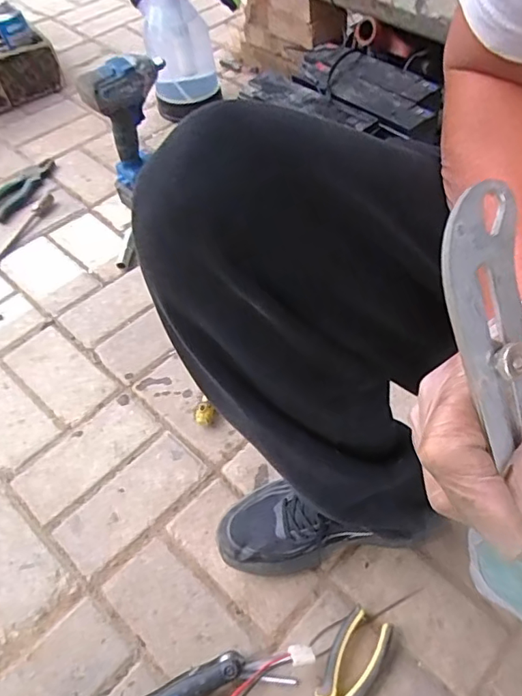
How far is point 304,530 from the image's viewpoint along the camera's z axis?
544 mm

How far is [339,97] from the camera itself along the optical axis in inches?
34.27

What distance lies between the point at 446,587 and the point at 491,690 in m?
0.11

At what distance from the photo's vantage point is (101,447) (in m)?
0.73

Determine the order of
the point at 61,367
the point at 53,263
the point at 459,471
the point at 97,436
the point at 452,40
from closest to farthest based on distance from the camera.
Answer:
the point at 459,471 < the point at 452,40 < the point at 97,436 < the point at 61,367 < the point at 53,263

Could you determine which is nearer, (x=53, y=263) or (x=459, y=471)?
(x=459, y=471)

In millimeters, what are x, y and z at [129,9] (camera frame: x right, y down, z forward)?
(-346, -919, 1542)

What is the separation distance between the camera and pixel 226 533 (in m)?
0.58

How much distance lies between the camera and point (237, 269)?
0.921ft

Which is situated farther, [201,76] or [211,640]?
[201,76]

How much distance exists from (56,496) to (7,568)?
9.7cm

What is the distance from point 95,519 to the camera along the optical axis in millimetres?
667

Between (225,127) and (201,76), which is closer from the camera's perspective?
(225,127)

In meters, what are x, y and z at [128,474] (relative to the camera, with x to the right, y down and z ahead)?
(-0.172, 0.173, 0.698)

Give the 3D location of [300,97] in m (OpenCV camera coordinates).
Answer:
(0.074, -0.415, 0.894)

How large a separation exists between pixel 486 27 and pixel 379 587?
0.53 meters

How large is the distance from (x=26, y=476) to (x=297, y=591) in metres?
0.40

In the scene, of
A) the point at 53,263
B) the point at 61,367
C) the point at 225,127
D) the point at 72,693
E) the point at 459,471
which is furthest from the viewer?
the point at 53,263

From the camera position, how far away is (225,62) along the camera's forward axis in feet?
4.46

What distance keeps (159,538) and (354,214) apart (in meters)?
0.50

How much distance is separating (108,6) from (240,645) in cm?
165.0

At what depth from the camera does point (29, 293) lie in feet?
3.03

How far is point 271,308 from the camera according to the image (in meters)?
0.30
